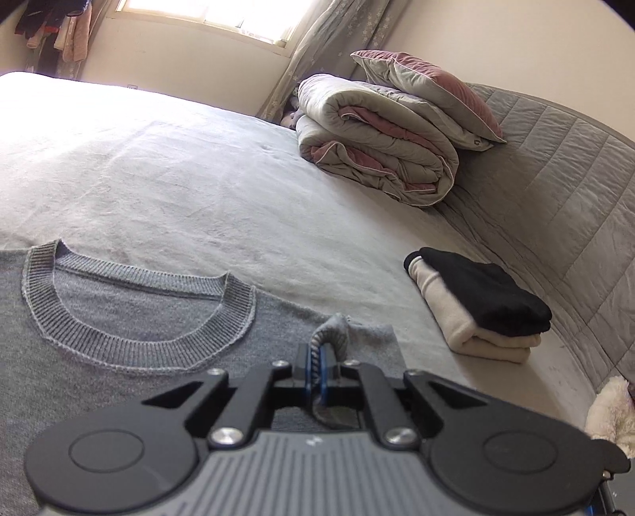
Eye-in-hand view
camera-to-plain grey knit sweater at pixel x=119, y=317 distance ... 16.5 centimetres
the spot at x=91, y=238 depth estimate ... 20.3 centimetres
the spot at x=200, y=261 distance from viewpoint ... 25.1 centimetres
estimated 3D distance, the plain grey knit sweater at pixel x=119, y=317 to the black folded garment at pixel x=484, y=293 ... 35.8 centimetres
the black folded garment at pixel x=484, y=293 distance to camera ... 30.7 centimetres
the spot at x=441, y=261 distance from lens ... 37.5 centimetres
